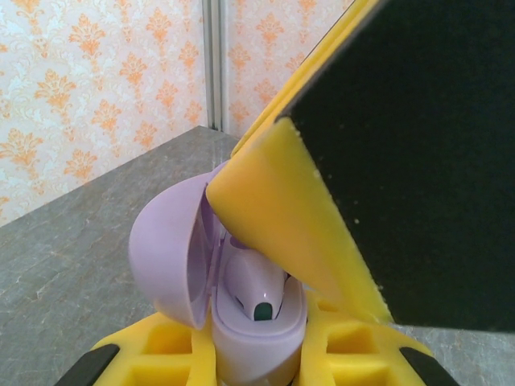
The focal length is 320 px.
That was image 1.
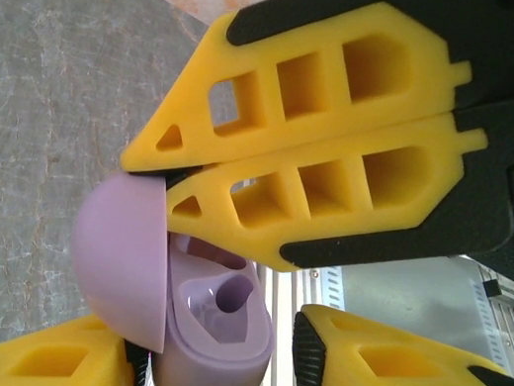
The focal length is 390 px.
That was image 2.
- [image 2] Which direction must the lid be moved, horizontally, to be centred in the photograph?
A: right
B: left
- A
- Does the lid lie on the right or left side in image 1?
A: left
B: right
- A
